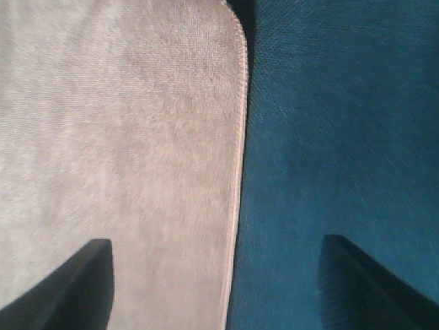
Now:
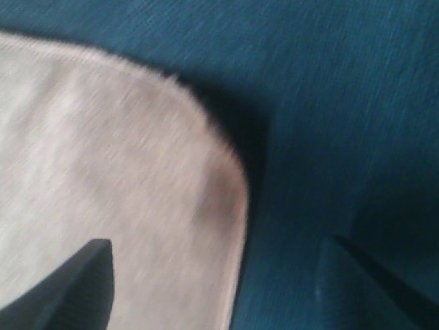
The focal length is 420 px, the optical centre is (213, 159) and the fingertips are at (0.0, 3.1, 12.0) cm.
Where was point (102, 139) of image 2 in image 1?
[140, 33]
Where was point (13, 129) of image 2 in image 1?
[70, 42]
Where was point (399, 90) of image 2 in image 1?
out of view
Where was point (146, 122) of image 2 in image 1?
[172, 12]
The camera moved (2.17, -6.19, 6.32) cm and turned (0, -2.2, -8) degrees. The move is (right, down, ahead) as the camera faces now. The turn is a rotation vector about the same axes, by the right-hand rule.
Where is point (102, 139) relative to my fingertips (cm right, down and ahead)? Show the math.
Match in image 1: (140, 33)
Lens distortion: small
Corrected for the turn = (140, 33) rotated by (0, 2.2, 8) degrees = (175, 26)
Shift in y = 26 - 139 = -113 px
Pixels from centre = 26 - 159 = -133 px
Depth = (focal length * move down - pixels from centre * move ahead) / shift = (420 * (-6.19) - (-133) * 6.32) / (-113) = (-2599.8 - (-840.56)) / (-113) = -1759.24 / (-113) = 15.6 cm
Right of the camera = (x - centre x) * depth / focal length = (102 - 213) * 15.6 / 420 = -4.1 cm
Down from the camera = (y - centre y) * depth / focal length = (139 - 159) * 15.6 / 420 = -0.7 cm
From the fingertips = (right, down, depth) - fingertips = (-4.1, -0.7, 15.6) - (0.0, 3.1, 12.0) = (-4.1, -3.8, 3.6) cm
Between the fingers? no
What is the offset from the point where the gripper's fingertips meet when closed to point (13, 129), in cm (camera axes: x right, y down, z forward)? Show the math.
Match in image 1: (70, 42)
Lens distortion: small
Corrected for the turn = (70, 42) rotated by (0, 2.2, 8) degrees = (105, 26)
Shift in y = 26 - 129 = -103 px
Pixels from centre = 26 - 159 = -133 px
Depth = (focal length * move down - pixels from centre * move ahead) / shift = (420 * (-6.19) - (-133) * 6.32) / (-103) = (-2599.8 - (-840.56)) / (-103) = -1759.24 / (-103) = 17.1 cm
Right of the camera = (x - centre x) * depth / focal length = (13 - 213) * 17.1 / 420 = -8.1 cm
Down from the camera = (y - centre y) * depth / focal length = (129 - 159) * 17.1 / 420 = -1.2 cm
From the fingertips = (right, down, depth) - fingertips = (-8.1, -1.2, 17.1) - (0.0, 3.1, 12.0) = (-8.1, -4.3, 5.1) cm
Between the fingers? no
